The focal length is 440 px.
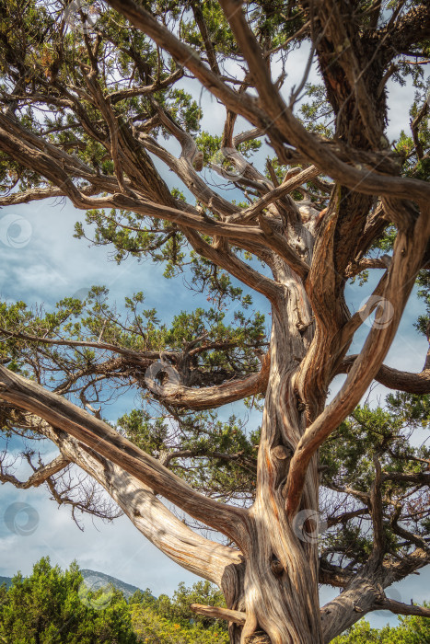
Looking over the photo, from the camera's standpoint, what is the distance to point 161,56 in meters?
3.75

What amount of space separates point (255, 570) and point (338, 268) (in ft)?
6.67

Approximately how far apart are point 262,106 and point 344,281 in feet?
4.73

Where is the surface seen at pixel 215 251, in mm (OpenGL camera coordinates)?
(0, 634, -3967)

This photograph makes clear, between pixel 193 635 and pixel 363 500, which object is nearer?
pixel 363 500

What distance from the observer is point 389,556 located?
5305mm

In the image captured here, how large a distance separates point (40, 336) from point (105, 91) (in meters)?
2.90

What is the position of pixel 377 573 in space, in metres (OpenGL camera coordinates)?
(1.69, -2.63, -4.60)

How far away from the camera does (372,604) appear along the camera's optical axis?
4316 mm

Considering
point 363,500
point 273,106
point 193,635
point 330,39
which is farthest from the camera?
point 193,635

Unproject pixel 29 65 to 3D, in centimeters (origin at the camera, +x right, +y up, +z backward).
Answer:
(-154, 213, -366)

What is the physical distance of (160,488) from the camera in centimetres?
314

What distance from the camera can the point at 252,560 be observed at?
2959 mm

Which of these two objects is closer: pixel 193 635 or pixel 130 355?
pixel 130 355

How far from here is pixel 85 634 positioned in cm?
462

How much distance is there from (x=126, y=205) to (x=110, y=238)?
3.31 m

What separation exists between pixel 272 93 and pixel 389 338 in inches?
46.1

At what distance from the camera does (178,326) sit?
6.01 metres

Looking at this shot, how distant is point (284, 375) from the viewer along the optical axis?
3.65 metres

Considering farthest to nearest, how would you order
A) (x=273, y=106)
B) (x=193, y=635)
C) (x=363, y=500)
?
(x=193, y=635), (x=363, y=500), (x=273, y=106)

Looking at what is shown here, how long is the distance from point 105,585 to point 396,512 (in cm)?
370

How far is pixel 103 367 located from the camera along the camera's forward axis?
560cm

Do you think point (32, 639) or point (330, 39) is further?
point (32, 639)
